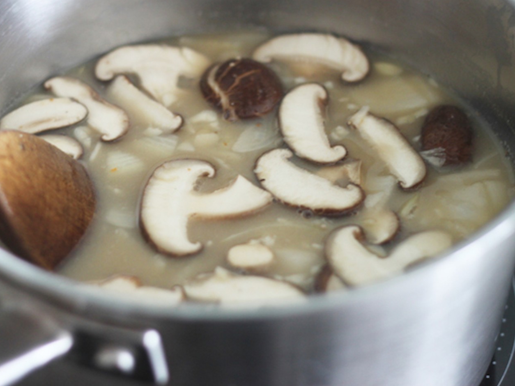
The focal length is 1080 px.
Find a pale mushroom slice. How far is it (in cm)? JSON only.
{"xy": [190, 203], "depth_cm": 38.8}
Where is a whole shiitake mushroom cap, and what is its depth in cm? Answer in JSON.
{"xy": [241, 88], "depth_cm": 43.0}
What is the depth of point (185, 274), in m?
0.37
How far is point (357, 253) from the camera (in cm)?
36.6
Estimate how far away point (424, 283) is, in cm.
29.5
